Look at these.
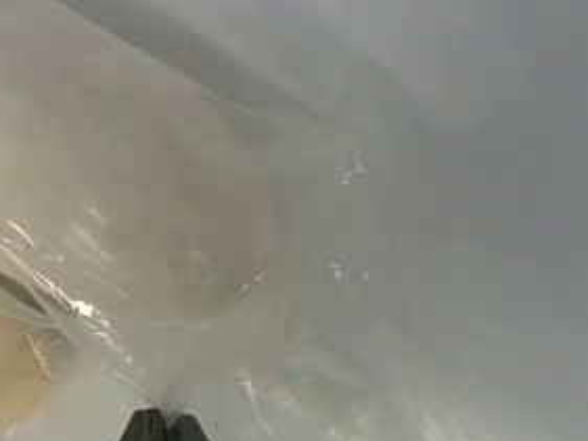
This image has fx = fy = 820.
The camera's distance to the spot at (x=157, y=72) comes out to 175 millimeters.
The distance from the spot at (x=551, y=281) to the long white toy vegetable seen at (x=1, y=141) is 111 millimeters.
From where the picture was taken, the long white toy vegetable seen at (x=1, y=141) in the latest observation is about 160 millimeters away.
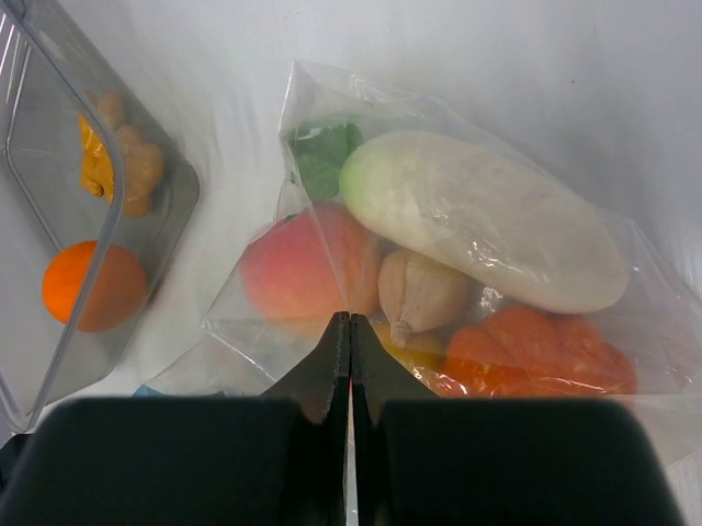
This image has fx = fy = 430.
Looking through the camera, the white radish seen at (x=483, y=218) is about 180 millimeters away.
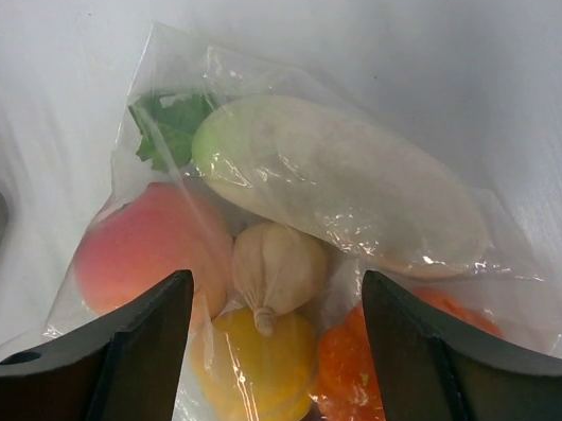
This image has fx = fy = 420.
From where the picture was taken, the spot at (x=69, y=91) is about 263 millimeters away.
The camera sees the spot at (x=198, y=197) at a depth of 190 millimeters.
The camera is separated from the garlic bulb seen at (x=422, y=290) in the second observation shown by 191 millimeters.
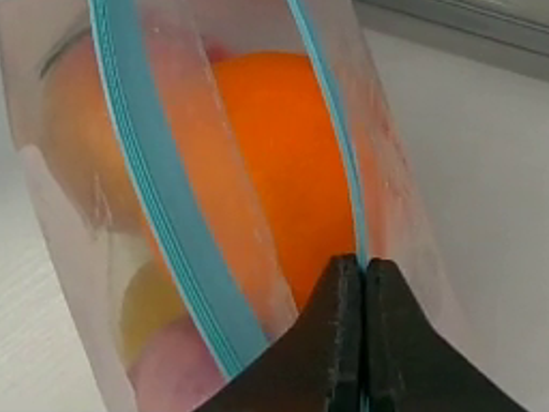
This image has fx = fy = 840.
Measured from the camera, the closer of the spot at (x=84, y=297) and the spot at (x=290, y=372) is the spot at (x=290, y=372).
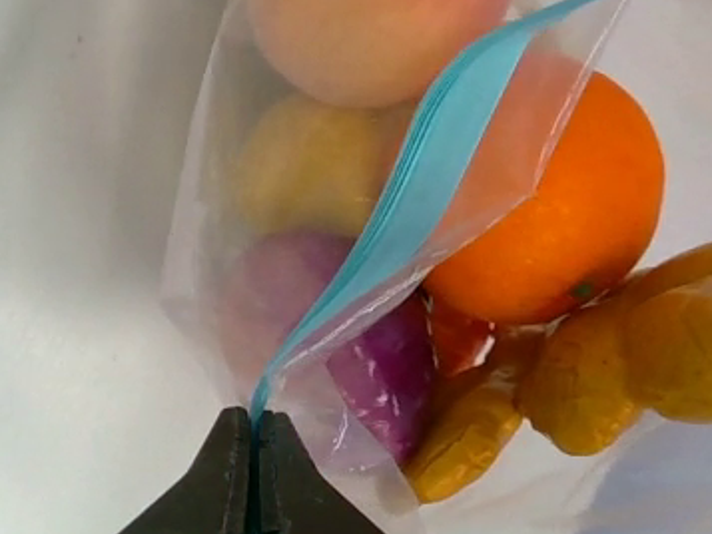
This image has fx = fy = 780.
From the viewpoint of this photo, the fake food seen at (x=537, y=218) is 205 millimeters away.
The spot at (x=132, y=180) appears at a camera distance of 267 millimeters.
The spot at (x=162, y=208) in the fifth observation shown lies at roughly 278 millimeters from the camera.
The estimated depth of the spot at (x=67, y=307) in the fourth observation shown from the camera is 405 millimeters.
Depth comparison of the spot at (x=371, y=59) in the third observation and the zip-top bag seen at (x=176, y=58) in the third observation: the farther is the zip-top bag seen at (x=176, y=58) in the third observation.
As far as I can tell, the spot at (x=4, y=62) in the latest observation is 226 millimeters from the camera.
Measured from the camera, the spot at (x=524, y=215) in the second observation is 178 millimeters away.
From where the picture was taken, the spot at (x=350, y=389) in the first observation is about 171 millimeters away.
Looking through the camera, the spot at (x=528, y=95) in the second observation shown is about 205 millimeters away.
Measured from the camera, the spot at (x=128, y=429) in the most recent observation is 291 millimeters away.
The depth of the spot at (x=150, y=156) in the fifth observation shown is 270 millimeters.
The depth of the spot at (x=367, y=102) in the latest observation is 224 millimeters.
